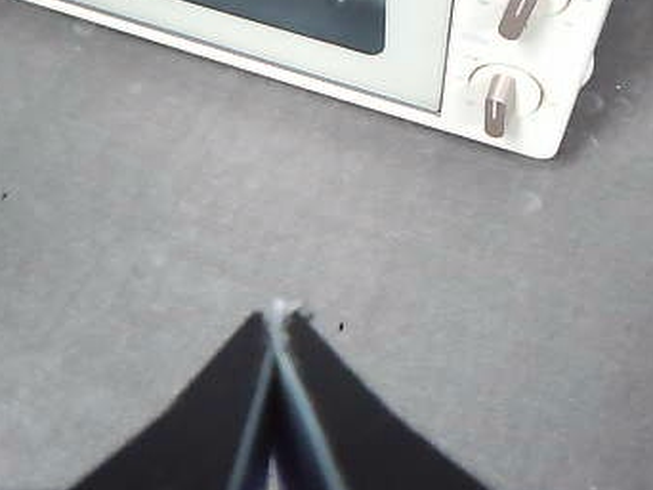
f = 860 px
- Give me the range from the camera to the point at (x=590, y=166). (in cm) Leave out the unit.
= 49.8
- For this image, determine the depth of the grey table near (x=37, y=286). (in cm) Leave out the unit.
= 47.3
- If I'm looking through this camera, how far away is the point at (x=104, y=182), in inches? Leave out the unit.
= 19.8
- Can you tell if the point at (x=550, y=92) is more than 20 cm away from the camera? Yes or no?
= yes
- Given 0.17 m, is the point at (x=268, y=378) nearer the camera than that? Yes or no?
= yes
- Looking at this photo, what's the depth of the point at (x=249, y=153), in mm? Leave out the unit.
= 510
